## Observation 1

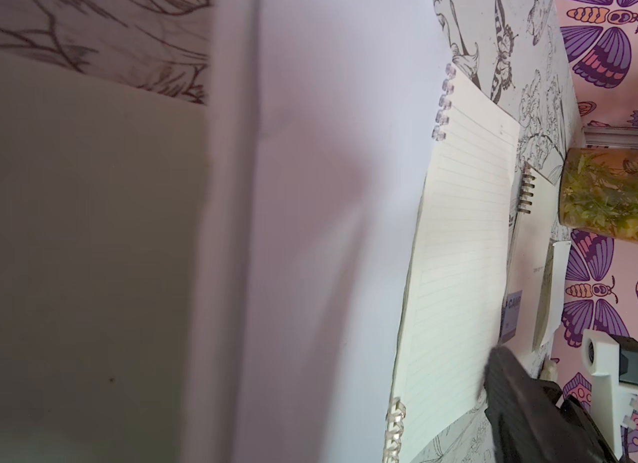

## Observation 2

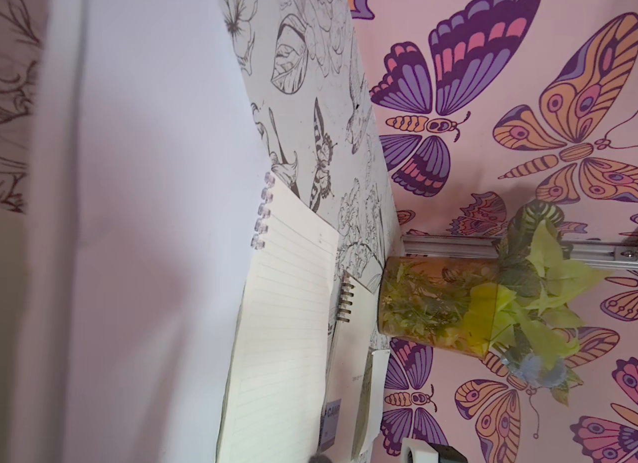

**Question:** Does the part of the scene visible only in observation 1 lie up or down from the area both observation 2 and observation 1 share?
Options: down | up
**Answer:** down

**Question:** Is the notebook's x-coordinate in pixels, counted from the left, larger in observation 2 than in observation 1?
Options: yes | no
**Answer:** no

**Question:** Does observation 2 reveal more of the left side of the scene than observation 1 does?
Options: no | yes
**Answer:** no

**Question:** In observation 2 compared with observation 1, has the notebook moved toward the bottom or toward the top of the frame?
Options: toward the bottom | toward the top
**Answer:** toward the bottom

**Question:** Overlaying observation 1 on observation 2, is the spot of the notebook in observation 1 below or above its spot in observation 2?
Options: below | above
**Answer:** above

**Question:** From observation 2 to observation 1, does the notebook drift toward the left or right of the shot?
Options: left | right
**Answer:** right

